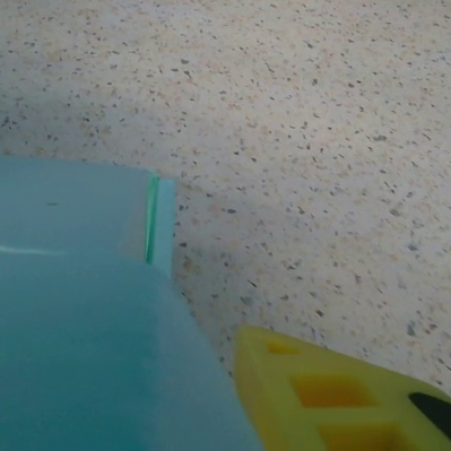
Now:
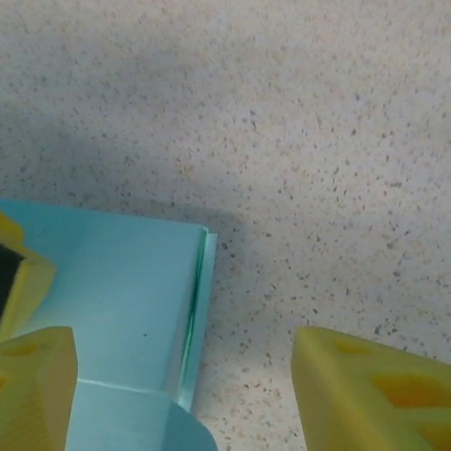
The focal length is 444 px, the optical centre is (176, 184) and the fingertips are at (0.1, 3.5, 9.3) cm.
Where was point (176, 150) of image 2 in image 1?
[83, 108]
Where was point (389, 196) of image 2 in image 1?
[375, 152]
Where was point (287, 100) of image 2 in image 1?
[226, 47]
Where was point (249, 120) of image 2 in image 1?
[181, 69]
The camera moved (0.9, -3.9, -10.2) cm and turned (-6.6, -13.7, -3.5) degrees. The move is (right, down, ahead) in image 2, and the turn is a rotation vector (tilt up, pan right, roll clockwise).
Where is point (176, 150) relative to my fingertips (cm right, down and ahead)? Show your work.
Match in image 1: (83, 108)
Lens distortion: small
Without the rotation = (83, 108) rotated by (6.6, 13.7, 3.5) degrees = (196, 54)
Shift in y = 54 - 150 = -96 px
Pixels from centre = 54 - 184 = -130 px
Depth = (focal length * move down - pixels from centre * move ahead) / shift = (444 * (-3.9) - (-130) * (-10.2)) / (-96) = (-1731.6 - 1326) / (-96) = -3057.6 / (-96) = 31.8 cm
Right of the camera = (x - centre x) * depth / focal length = (176 - 176) * 31.8 / 444 = 0.0 cm
Down from the camera = (y - centre y) * depth / focal length = (150 - 184) * 31.8 / 444 = -2.4 cm
Offset = (right, down, depth) - fingertips = (0.0, -2.4, 31.8) - (0.1, 3.5, 9.3) = (-0.1, -5.9, 22.5) cm
If I closed now, would that point be between the fingertips? no
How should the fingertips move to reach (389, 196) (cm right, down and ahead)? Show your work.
Match in image 1: (375, 152)
Lens distortion: small
Without the rotation = (375, 152) rotated by (6.6, 13.7, 3.5) degrees = (529, 109)
Shift in x = 529 - 389 = 140 px
Pixels from centre = 529 - 176 = 353 px
Depth = (focal length * move right - pixels from centre * move ahead) / shift = (444 * 0.9 - 353 * (-10.2)) / 140 = (399.6 - (-3600.6)) / 140 = 4000.2 / 140 = 28.6 cm
Right of the camera = (x - centre x) * depth / focal length = (389 - 176) * 28.6 / 444 = 13.7 cm
Down from the camera = (y - centre y) * depth / focal length = (196 - 184) * 28.6 / 444 = 0.8 cm
Offset = (right, down, depth) - fingertips = (13.7, 0.8, 28.6) - (0.1, 3.5, 9.3) = (13.6, -2.7, 19.3) cm
If I closed now, would that point be between the fingertips? no
